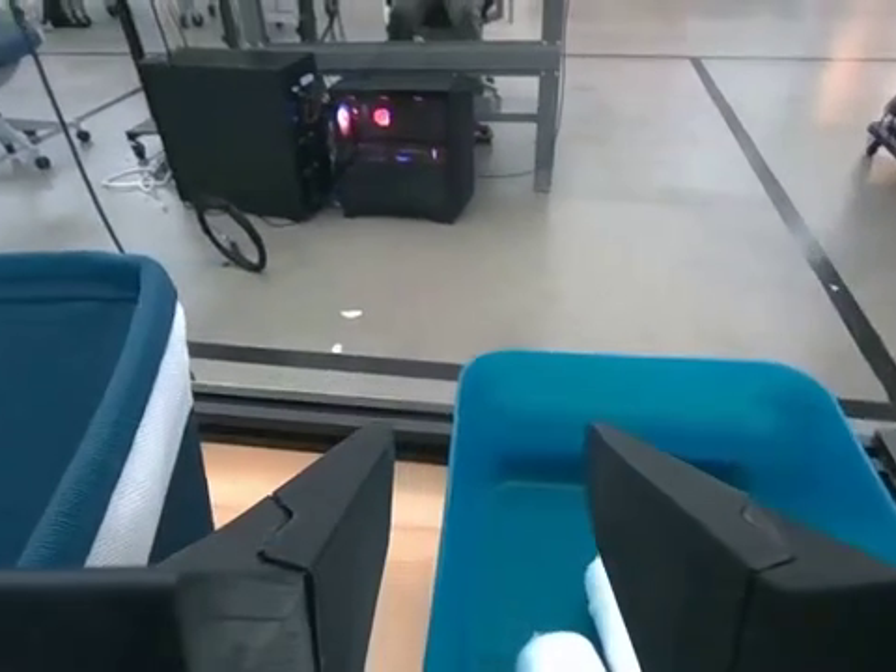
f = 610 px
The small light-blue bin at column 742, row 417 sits 0.16m from the gripper's fingertips.
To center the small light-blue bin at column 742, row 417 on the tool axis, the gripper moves 0.10m to the right and 0.05m down.
